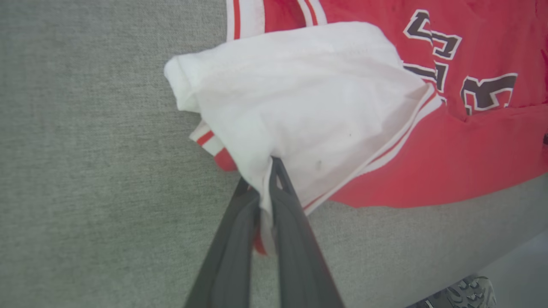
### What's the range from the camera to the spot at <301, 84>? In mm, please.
121 mm from the camera.

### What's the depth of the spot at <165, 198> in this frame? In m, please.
The camera is 0.118 m from the spot at <165, 198>.

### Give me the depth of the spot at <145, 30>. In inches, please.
4.7 in from the camera.

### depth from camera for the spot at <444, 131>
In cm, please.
Its depth is about 16.8 cm.

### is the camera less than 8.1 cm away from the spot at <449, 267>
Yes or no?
No

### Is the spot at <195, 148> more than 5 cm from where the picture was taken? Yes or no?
Yes

